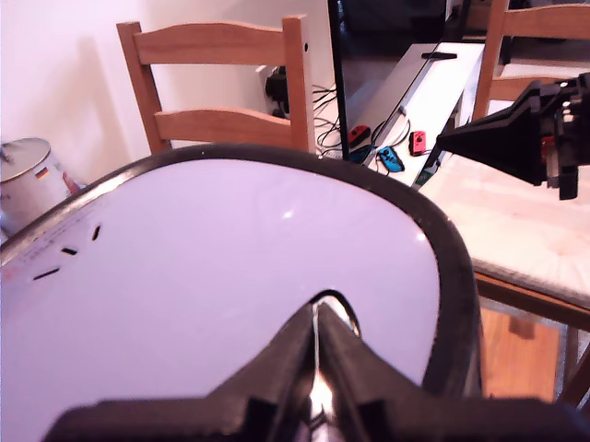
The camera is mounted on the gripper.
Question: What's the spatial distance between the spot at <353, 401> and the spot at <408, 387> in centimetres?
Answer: 1.2 cm

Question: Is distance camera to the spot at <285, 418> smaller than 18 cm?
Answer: yep

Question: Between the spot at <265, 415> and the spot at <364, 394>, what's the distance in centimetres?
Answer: 2.1 cm

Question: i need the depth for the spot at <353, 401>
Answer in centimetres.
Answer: 7.8 cm

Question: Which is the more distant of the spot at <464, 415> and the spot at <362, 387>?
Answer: the spot at <362, 387>

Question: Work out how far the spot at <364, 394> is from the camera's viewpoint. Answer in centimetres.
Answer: 7.9 cm

